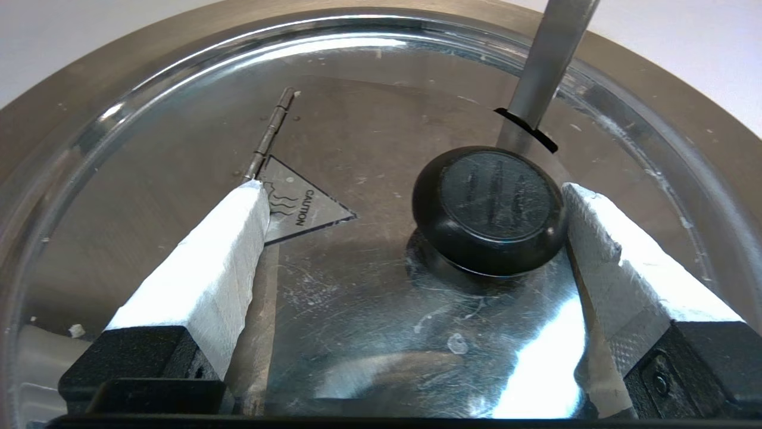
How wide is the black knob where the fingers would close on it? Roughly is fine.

42 millimeters

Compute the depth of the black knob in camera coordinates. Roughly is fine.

106 millimeters

